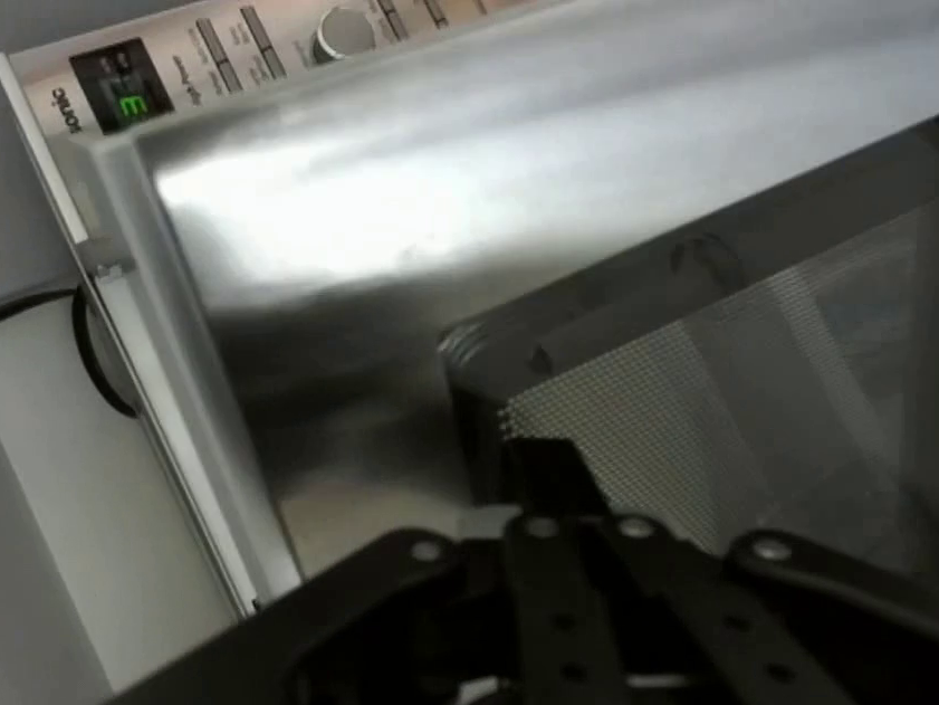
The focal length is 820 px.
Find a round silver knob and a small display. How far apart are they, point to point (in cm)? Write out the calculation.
Round silver knob: pixel (348, 35), depth ≈ 36.0 cm
Small display: pixel (115, 70), depth ≈ 35.0 cm
Difference across the image ≈ 10.1 cm
Depth difference = 36.0 - 35.0 = 1.0 cm
Distance = √(difference across the image² + depth difference²) = √(10.1² + 1.0²) = 10.1 cm
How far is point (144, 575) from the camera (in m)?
0.611
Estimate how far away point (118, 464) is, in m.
0.621
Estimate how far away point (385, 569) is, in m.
0.116
